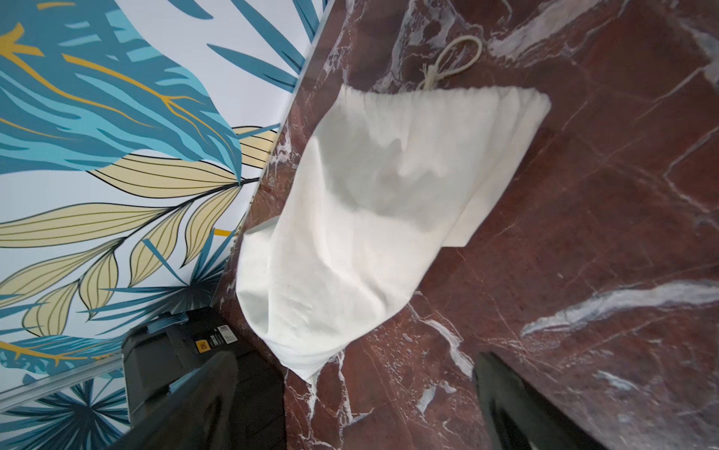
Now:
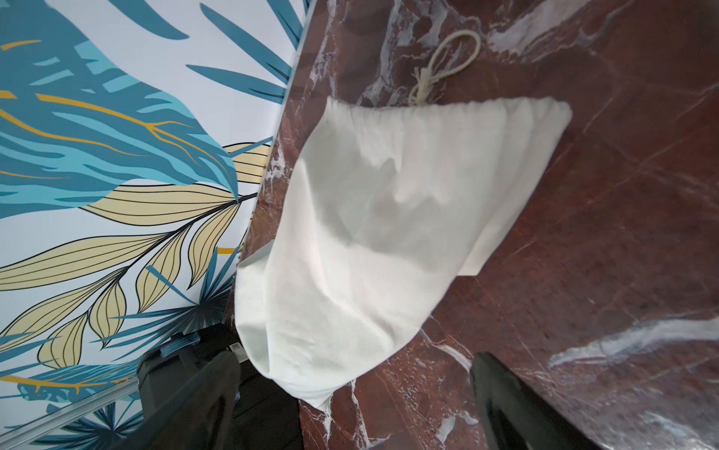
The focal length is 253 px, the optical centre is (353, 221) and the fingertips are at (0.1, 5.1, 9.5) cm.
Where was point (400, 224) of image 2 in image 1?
[402, 193]
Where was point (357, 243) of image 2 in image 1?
[363, 208]
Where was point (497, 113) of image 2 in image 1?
[491, 98]
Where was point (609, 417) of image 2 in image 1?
[568, 377]
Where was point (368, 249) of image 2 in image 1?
[372, 214]
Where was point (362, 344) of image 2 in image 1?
[357, 310]
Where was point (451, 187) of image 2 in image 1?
[448, 161]
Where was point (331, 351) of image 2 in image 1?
[327, 316]
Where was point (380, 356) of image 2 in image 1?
[372, 322]
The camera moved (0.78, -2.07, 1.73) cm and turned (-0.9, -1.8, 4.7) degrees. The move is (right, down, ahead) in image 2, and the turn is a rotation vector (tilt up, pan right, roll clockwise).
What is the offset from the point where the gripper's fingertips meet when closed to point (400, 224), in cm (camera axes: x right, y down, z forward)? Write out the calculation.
In image 1: (402, 193)
Lens distortion: small
Without the rotation = (402, 193) rotated by (0.9, 1.8, -4.7) degrees = (408, 184)
Shift in y = 184 - 224 = -40 px
Pixels from centre = 184 - 221 = -37 px
Depth = (focal length × move down - pixels from centre × move ahead) / shift = (253 × (-2.07) - (-37) × 1.73) / (-40) = (-523.71 - (-64.01)) / (-40) = -459.7 / (-40) = 11.5 cm
Right of the camera = (x - centre x) × depth / focal length = (400 - 353) × 11.5 / 253 = 2.1 cm
Down from the camera = (y - centre y) × depth / focal length = (224 - 221) × 11.5 / 253 = 0.1 cm
From the fingertips = (right, down, depth) - fingertips = (2.1, 0.1, 11.5) - (0.1, 5.1, 9.5) = (2.0, -5.0, 2.0) cm
Is that point where the fingertips would close? no
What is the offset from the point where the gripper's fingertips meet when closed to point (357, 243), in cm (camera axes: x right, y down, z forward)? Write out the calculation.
In image 1: (363, 208)
Lens distortion: small, but non-square pixels can throw off triangulation
Depth by eye ≈ 13.4 cm
Right of the camera = (x - centre x) × depth / focal length = (357 - 353) × 13.4 / 253 = 0.2 cm
Down from the camera = (y - centre y) × depth / focal length = (243 - 221) × 13.4 / 253 = 1.2 cm
From the fingertips = (right, down, depth) - fingertips = (0.2, 1.2, 13.4) - (0.1, 5.1, 9.5) = (0.1, -3.9, 3.9) cm
Is that point where the fingertips would close? no
